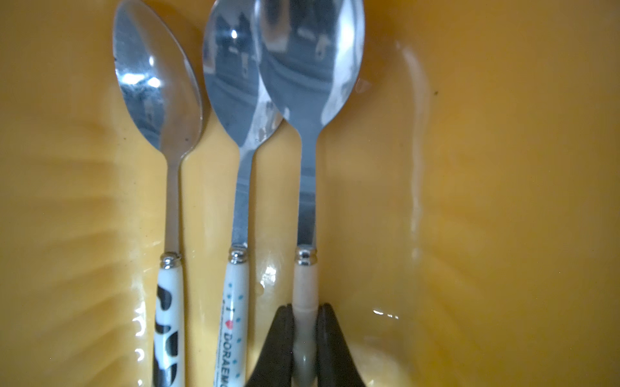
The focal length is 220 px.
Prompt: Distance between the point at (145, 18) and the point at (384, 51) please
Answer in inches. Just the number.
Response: 3.4

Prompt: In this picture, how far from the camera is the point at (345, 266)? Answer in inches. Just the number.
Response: 3.5

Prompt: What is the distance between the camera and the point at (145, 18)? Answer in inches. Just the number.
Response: 3.0

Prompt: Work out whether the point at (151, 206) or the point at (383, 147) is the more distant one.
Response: point at (151, 206)

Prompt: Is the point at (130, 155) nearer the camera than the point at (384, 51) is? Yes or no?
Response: No

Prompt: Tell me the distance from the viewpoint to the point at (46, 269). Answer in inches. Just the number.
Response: 3.4

